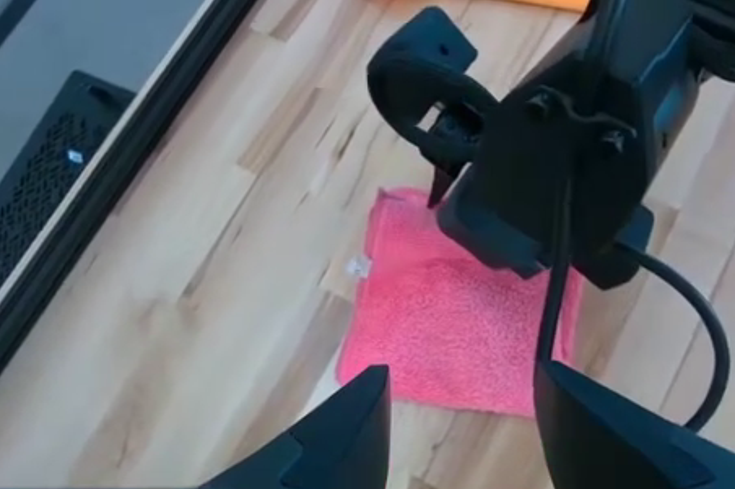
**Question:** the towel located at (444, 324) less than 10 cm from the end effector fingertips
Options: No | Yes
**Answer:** No

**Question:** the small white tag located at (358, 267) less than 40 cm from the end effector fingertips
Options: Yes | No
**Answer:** Yes

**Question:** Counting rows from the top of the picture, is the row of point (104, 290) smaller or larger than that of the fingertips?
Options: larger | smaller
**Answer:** smaller

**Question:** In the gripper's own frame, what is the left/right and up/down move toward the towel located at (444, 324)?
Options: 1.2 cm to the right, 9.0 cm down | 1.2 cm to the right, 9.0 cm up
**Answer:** 1.2 cm to the right, 9.0 cm down

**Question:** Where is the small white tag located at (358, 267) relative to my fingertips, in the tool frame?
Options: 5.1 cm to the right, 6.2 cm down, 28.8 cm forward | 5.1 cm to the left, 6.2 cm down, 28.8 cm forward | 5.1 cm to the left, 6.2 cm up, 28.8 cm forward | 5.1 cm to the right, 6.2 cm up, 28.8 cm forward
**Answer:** 5.1 cm to the left, 6.2 cm down, 28.8 cm forward

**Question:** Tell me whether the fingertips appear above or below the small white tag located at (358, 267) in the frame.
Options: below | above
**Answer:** below

